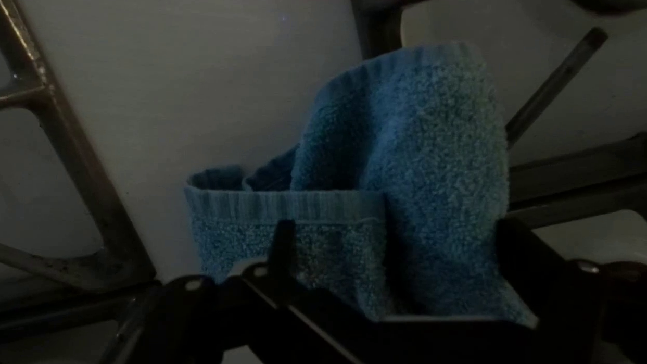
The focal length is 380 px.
Would point (213,268) be farther from the viewpoint than point (361,85)? -> Yes
Depth to point (372,304), please. No need to be exact. -> 6 inches
Between point (259,273) and point (604,106), which is nearer the lens? -> Point (259,273)
Estimate depth: point (22,199). No need to be exact. -> 8 inches
Work out how far point (107,153) is from the camera's viewpoint. No need to be exact. -> 8 inches
